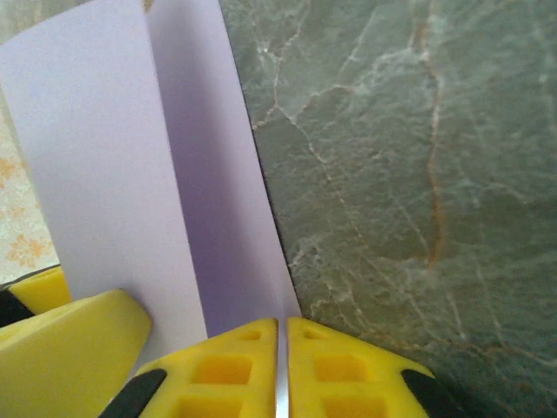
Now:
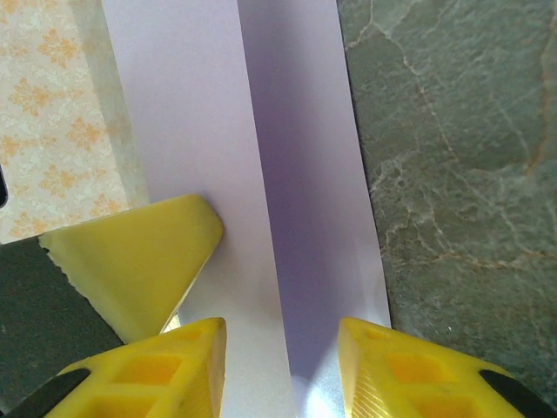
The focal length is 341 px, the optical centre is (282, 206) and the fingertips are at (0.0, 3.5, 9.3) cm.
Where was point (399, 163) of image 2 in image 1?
[316, 242]
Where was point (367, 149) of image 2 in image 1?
[284, 225]
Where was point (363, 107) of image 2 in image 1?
[276, 184]
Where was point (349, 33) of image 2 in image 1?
[257, 112]
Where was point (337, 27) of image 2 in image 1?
[242, 106]
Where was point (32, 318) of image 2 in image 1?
out of view
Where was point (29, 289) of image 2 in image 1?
out of view
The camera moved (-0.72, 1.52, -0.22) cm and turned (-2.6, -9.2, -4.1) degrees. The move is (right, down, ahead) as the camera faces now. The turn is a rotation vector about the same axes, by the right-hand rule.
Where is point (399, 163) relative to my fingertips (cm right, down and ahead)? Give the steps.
Same point in image 1: (316, 242)
Lens distortion: small
With the camera's turn undone = (316, 242) rotated by (2.6, 9.2, 4.1) degrees = (370, 232)
Parallax in y = 232 - 163 = 69 px
Pixels from centre = 232 - 206 = 26 px
Depth = (focal length * move down - pixels from centre * move ahead) / parallax = (341 * 1.52 - 26 * (-0.22)) / 69 = (518.32 - (-5.72)) / 69 = 524.04 / 69 = 7.6 cm
Right of the camera = (x - centre x) * depth / focal length = (399 - 282) * 7.6 / 341 = 2.6 cm
Down from the camera = (y - centre y) * depth / focal length = (163 - 206) * 7.6 / 341 = -1.0 cm
Offset = (right, down, depth) - fingertips = (2.6, -1.0, 7.6) - (0.0, 3.5, 9.3) = (2.6, -4.5, -1.7) cm
Is that point where the fingertips would close? no
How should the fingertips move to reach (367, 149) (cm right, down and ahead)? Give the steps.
Same point in image 1: (284, 225)
Lens distortion: small
With the camera's turn undone = (284, 225) rotated by (2.6, 9.2, 4.1) degrees = (338, 212)
Parallax in y = 212 - 149 = 63 px
Pixels from centre = 212 - 206 = 6 px
Depth = (focal length * move down - pixels from centre * move ahead) / parallax = (341 * 1.52 - 6 * (-0.22)) / 63 = (518.32 - (-1.32)) / 63 = 519.64 / 63 = 8.2 cm
Right of the camera = (x - centre x) * depth / focal length = (367 - 282) * 8.2 / 341 = 2.0 cm
Down from the camera = (y - centre y) * depth / focal length = (149 - 206) * 8.2 / 341 = -1.4 cm
Offset = (right, down, depth) - fingertips = (2.0, -1.4, 8.2) - (0.0, 3.5, 9.3) = (2.0, -4.9, -1.1) cm
Is that point where the fingertips would close? no
